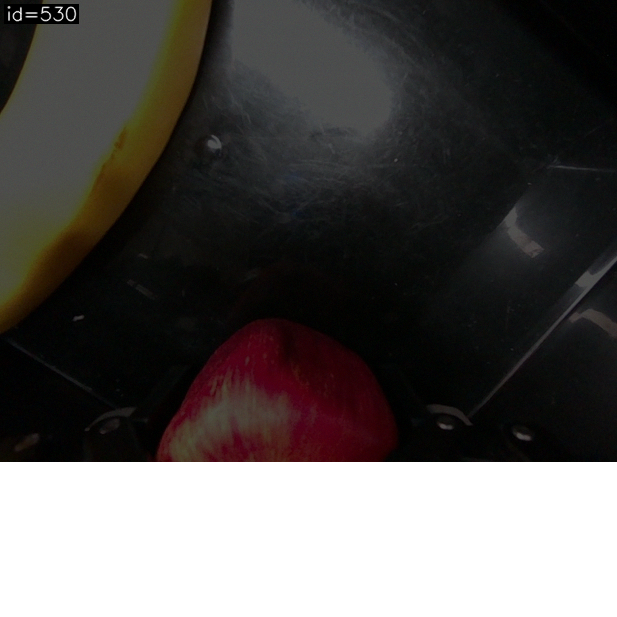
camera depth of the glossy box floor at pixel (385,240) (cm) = 13.9
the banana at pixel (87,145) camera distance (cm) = 9.9
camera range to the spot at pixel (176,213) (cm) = 13.7
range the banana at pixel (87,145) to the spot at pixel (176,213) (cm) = 4.2
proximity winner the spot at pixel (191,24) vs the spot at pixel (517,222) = spot at pixel (191,24)
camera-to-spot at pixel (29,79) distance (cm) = 9.6
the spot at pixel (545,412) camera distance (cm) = 14.9
